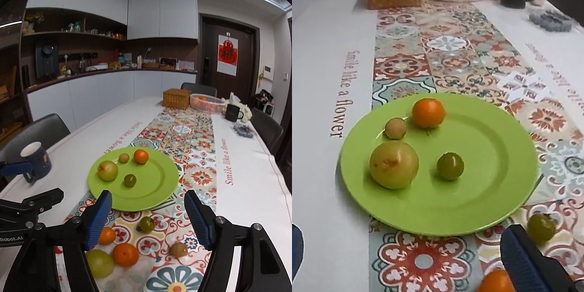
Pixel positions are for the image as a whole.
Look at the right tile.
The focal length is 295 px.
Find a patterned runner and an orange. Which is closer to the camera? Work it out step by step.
Patterned runner: pixel (443, 50), depth ≈ 56.4 cm
Orange: pixel (428, 113), depth ≈ 34.8 cm
Compare the depths: 34.8 < 56.4
Closer: orange
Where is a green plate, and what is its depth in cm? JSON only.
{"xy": [491, 155], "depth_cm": 33.3}
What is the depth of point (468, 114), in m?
0.38
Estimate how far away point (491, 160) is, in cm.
32.6
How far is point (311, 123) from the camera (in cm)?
41.2
